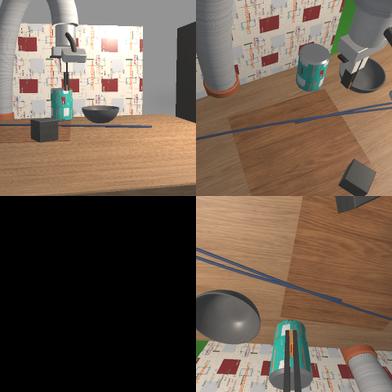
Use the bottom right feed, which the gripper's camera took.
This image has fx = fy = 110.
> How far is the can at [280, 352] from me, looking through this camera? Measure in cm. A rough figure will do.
19 centimeters
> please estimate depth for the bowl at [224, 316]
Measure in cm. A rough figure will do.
24 centimeters
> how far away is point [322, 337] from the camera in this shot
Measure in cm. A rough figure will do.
30 centimeters
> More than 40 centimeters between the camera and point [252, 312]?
no
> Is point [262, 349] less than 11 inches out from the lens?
no
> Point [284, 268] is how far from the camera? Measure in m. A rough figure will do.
0.20 meters
